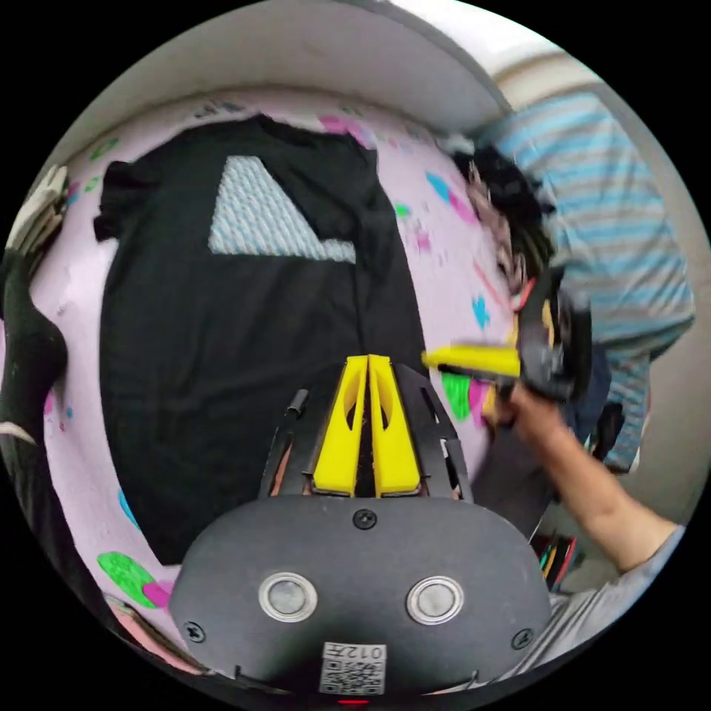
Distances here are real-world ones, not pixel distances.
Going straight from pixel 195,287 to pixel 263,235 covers 11 centimeters.
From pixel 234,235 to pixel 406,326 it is 28 centimeters.
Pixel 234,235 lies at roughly 21 centimeters from the camera.
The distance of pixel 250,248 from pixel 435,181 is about 63 centimeters.
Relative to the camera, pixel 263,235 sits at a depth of 23 centimeters.
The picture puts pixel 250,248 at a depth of 22 centimeters.
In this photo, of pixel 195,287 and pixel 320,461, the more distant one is pixel 195,287.
